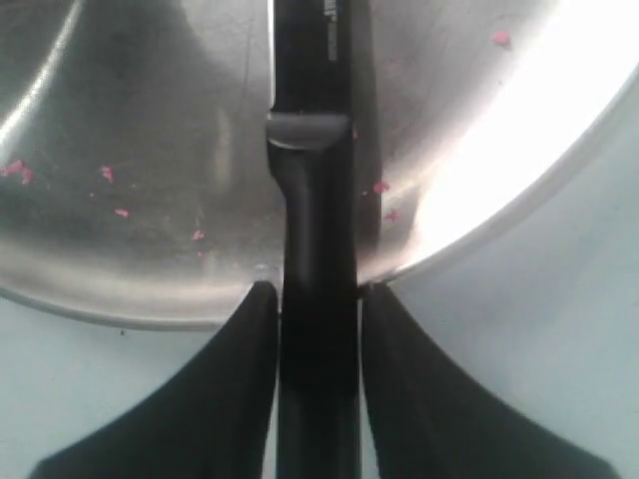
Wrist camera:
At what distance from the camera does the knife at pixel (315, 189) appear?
10.9 centimeters
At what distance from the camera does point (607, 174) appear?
12.5 centimeters
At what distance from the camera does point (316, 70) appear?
11.5 centimeters
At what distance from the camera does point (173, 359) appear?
14.8 centimeters
